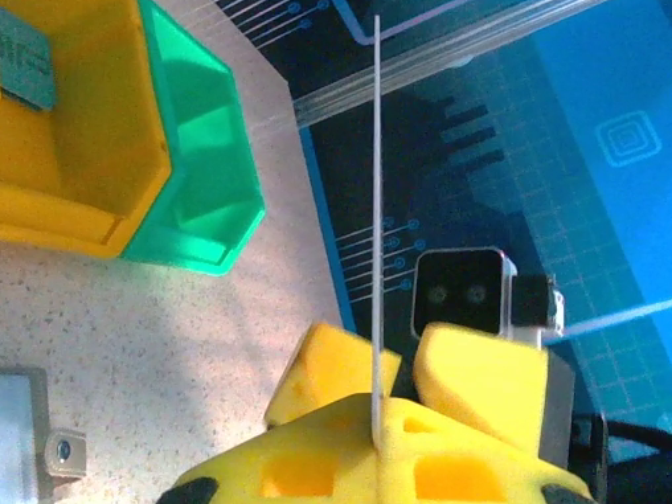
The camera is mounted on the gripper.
Query: Can you tell how far the green bin near (200,187) is from the camera?
(a) 0.979m
(b) 0.095m
(c) 0.450m
(d) 0.207m
Result: c
Query: Find the depth of the yellow bin near (68,205).
(a) 0.186m
(b) 0.080m
(c) 0.122m
(d) 0.283m
Result: d
Query: Tell me the distance from the viewpoint to the point at (504,138).
(a) 0.813m
(b) 0.143m
(c) 0.456m
(d) 0.255m
Result: a
Query: If you stretched a string from the yellow bin near (68,205) straight to the point at (73,429), how long would it be?
(a) 0.187m
(b) 0.125m
Result: b
